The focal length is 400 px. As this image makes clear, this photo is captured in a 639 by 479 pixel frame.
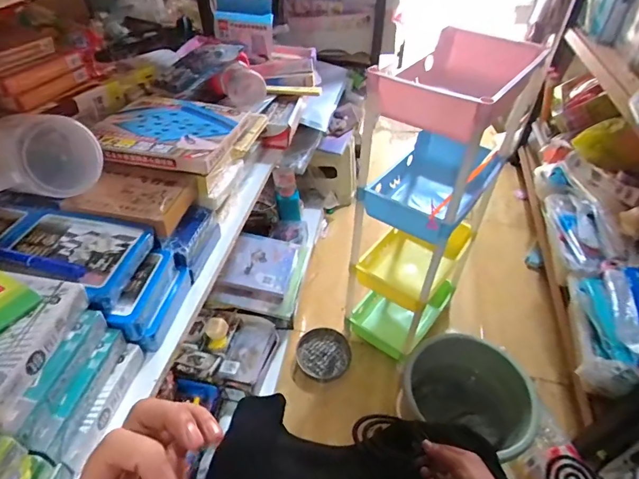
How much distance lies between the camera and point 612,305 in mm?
827

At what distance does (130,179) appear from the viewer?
0.498 m

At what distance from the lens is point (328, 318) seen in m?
1.200

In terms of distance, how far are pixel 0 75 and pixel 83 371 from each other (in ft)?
1.440

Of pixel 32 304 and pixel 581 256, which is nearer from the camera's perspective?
pixel 32 304

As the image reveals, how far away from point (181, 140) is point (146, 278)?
21.0 cm

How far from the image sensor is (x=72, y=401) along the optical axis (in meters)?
0.336

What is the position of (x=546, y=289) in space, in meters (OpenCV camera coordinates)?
(0.658, 0.147, 1.147)

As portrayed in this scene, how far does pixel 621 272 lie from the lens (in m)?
0.878

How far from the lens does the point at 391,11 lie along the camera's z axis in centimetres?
126.6

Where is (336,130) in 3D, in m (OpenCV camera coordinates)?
(0.056, -0.366, 1.325)

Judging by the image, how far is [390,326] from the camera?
1.148 m

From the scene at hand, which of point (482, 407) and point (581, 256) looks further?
point (581, 256)

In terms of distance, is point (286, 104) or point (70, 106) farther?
point (286, 104)

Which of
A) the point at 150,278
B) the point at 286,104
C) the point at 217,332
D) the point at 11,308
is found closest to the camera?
the point at 11,308

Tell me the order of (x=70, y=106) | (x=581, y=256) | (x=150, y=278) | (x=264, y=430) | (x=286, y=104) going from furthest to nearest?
(x=581, y=256), (x=286, y=104), (x=70, y=106), (x=264, y=430), (x=150, y=278)

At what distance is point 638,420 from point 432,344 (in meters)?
0.406

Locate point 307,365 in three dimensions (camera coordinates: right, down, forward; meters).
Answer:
(-0.033, 0.332, 1.043)

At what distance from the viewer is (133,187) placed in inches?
19.08

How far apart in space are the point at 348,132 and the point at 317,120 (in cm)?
10.9

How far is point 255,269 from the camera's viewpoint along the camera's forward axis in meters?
1.009

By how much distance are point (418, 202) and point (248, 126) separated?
410 mm

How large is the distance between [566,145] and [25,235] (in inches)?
53.83
